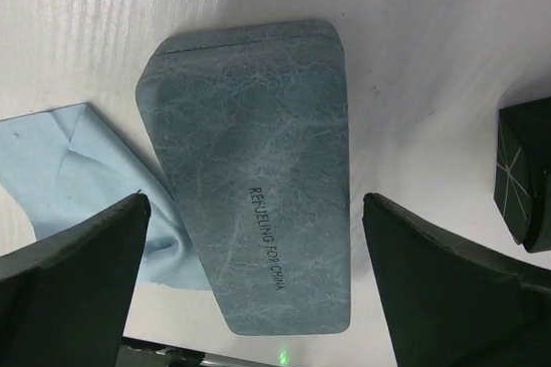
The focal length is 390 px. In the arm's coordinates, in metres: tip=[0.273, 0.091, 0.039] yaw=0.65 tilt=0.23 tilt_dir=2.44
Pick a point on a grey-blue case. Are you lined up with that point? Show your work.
Grey-blue case: at (243, 105)
Going straight down, the gripper lands at: (255, 200)
Gap right in the image ≈ -0.003 m
Gap up in the image ≈ 0.044 m
Image right, in the arm's axes = (cos(yaw), sin(yaw)) = (cos(0.65), sin(0.65)) = (0.796, 0.605)
Image up, in the arm's axes = (-sin(yaw), cos(yaw)) = (-0.605, 0.796)
Move = gap right × image right + gap up × image up = -0.003 × (0.796, 0.605) + 0.044 × (-0.605, 0.796) = (-0.029, 0.033) m
New position = tip + move = (0.273, 0.091) + (-0.029, 0.033) = (0.244, 0.124) m
Distance to move = √((-0.029)² + 0.033²) = 0.044 m
Lined up (within 0.02 m)? 0.044 ≥ 0.02, so no
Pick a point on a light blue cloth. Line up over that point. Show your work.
Light blue cloth: at (64, 165)
Going straight down, the gripper lands at: (255, 200)
Gap right in the image ≈ -0.092 m
Gap up in the image ≈ -0.013 m (as if seen from straight overhead; perspective puts the point's pixel above the landing spot)
Image right, in the arm's axes = (cos(yaw), sin(yaw)) = (cos(0.65), sin(0.65)) = (0.796, 0.605)
Image up, in the arm's axes = (-sin(yaw), cos(yaw)) = (-0.605, 0.796)
Move = gap right × image right + gap up × image up = -0.092 × (0.796, 0.605) + (-0.013) × (-0.605, 0.796) = (-0.065, -0.066) m
New position = tip + move = (0.273, 0.091) + (-0.065, -0.066) = (0.208, 0.025) m
Distance to move = √((-0.065)² + (-0.066)²) = 0.093 m
Already lined up (within 0.02 m)? 0.093 ≥ 0.02, so no
